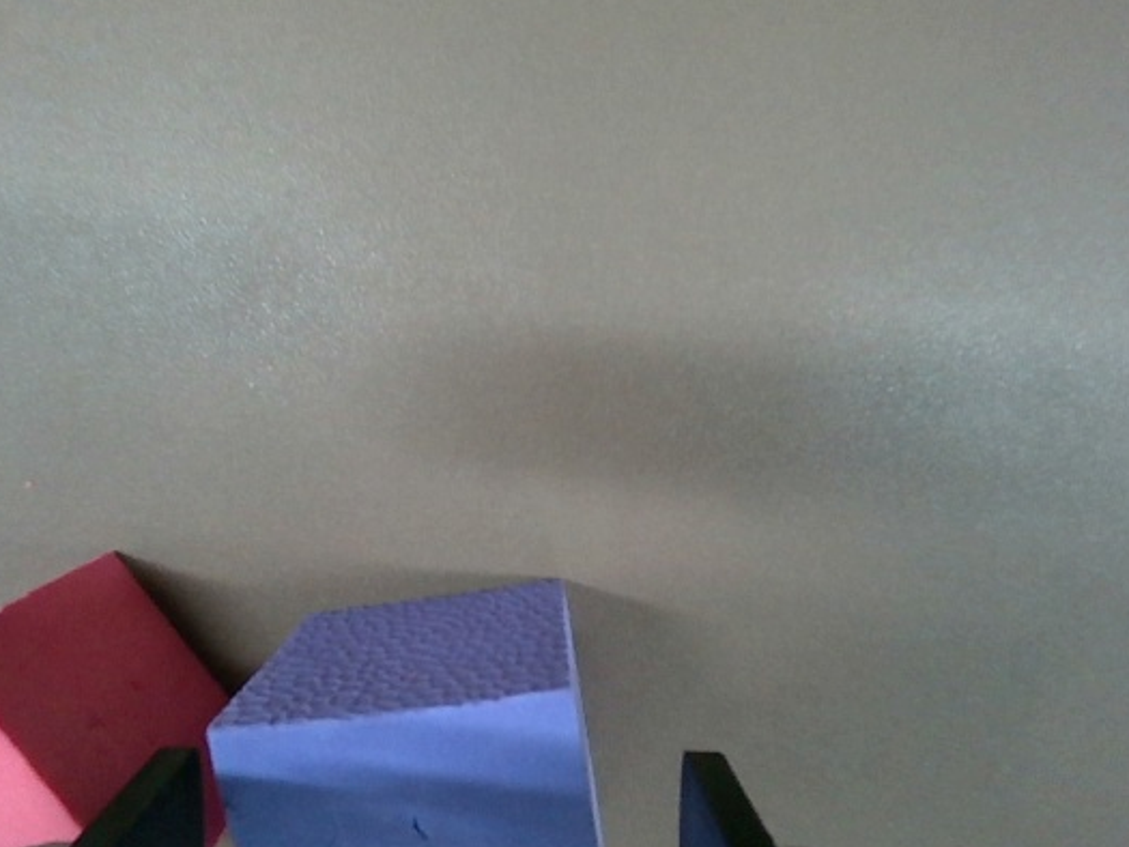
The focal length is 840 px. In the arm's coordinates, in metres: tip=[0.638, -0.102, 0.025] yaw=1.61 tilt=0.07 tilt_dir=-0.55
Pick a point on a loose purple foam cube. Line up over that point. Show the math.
Loose purple foam cube: pixel (411, 820)
Going straight down, the gripper lands at: (440, 799)
Gap right in the image ≈ -0.001 m
Gap up in the image ≈ 0.013 m (measured parallel to the ground, though from here the point appears below the landing spot)
Image right, in the arm's axes = (cos(yaw), sin(yaw)) = (cos(1.61), sin(1.61)) = (-0.039, 0.999)
Image up, in the arm's axes = (-sin(yaw), cos(yaw)) = (-0.999, -0.039)
Move = gap right × image right + gap up × image up = -0.001 × (-0.039, 0.999) + 0.013 × (-0.999, -0.039) = (-0.013, -0.002) m
Goal = tip + move = (0.638, -0.102) + (-0.013, -0.002) = (0.625, -0.104) m
Distance to move = √((-0.013)² + (-0.002)²) = 0.013 m
Lined up before the move (within 0.02 m)? 0.013 < 0.02, so yes
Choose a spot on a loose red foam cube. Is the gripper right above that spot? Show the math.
Loose red foam cube: pixel (13, 723)
Going straight down, the gripper lands at: (440, 799)
Gap right in the image ≈ -0.067 m
Gap up in the image ≈ 0.029 m
Image right, in the arm's axes = (cos(yaw), sin(yaw)) = (cos(1.61), sin(1.61)) = (-0.039, 0.999)
Image up, in the arm's axes = (-sin(yaw), cos(yaw)) = (-0.999, -0.039)
Move = gap right × image right + gap up × image up = -0.067 × (-0.039, 0.999) + 0.029 × (-0.999, -0.039) = (-0.026, -0.068) m
Goal = tip + move = (0.638, -0.102) + (-0.026, -0.068) = (0.612, -0.170) m
Distance to move = √((-0.026)² + (-0.068)²) = 0.073 m
Lined up (within 0.02 m)? 0.073 ≥ 0.02, so no
